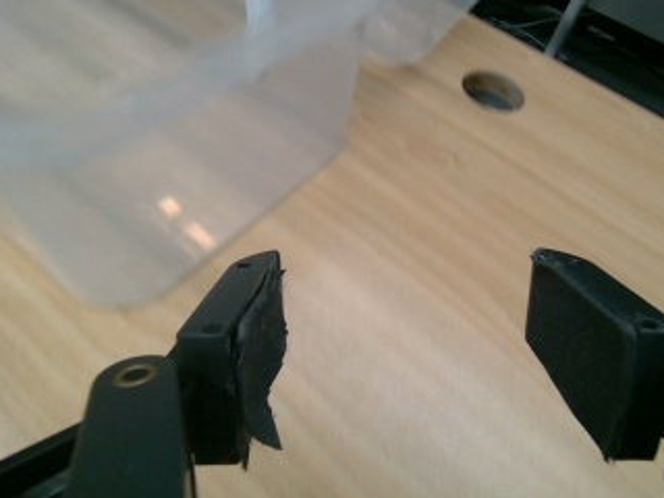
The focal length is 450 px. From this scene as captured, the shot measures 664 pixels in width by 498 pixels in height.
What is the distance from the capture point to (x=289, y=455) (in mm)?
176

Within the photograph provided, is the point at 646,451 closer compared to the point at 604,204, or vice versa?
the point at 646,451

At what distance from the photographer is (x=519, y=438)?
185mm

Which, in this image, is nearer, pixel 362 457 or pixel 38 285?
pixel 362 457

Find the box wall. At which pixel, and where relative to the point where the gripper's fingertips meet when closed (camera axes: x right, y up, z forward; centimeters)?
(137, 177), offset (-8.4, 3.1, 4.9)

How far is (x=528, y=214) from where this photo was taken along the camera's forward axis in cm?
26.1

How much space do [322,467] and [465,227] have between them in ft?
0.479

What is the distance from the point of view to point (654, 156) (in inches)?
12.06

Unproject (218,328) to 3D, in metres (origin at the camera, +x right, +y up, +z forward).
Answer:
(-0.017, -0.012, 0.071)

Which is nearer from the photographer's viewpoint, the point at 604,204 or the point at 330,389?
the point at 330,389

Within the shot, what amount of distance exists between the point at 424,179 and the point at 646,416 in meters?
0.213

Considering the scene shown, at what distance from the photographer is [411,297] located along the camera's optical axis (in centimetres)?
22.0

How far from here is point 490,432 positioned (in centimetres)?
18.6

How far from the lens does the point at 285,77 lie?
7.28 inches

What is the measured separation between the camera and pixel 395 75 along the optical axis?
1.071 feet

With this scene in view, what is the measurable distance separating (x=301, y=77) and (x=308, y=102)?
0.054ft

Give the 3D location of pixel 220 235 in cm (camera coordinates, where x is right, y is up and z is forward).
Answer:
(-5.3, 0.6, 22.1)

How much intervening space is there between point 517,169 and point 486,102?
2.99 inches
